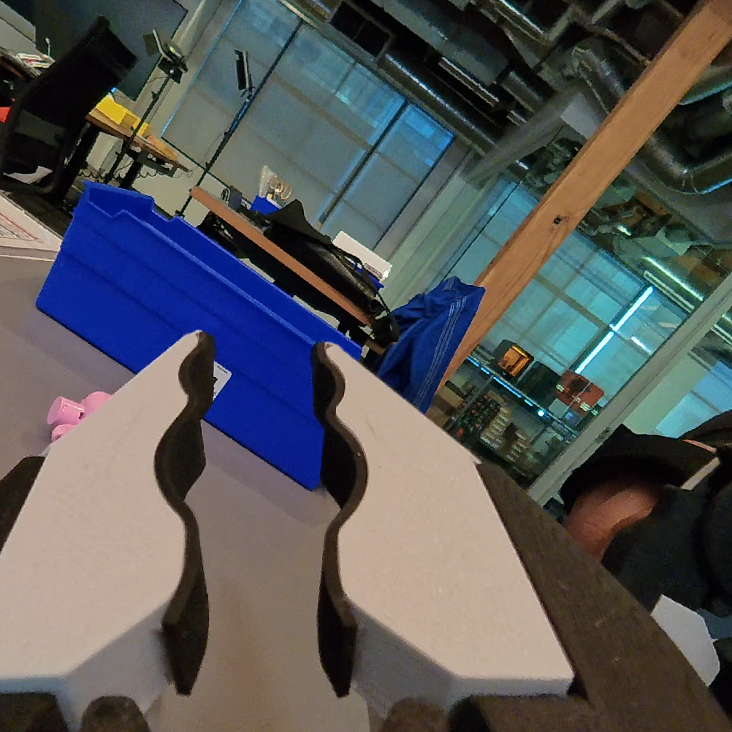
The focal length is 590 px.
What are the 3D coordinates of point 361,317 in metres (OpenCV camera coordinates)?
(-0.033, -0.139, 1.779)

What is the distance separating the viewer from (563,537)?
8.5 centimetres

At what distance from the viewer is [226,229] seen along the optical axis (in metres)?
1.894

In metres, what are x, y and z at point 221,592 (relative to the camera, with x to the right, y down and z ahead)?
(-0.074, 0.114, 0.279)

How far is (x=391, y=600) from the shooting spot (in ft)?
0.235

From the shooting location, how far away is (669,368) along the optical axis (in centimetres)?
406.2

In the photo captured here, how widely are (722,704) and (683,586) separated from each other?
41 millimetres

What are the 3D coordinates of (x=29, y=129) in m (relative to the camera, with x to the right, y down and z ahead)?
(-1.195, -0.831, 1.956)

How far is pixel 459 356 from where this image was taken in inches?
117.33

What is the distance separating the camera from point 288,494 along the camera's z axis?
0.444m

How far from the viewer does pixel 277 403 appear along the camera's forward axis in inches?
17.92

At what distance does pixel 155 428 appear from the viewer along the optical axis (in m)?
0.096

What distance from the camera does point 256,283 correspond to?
2.050ft
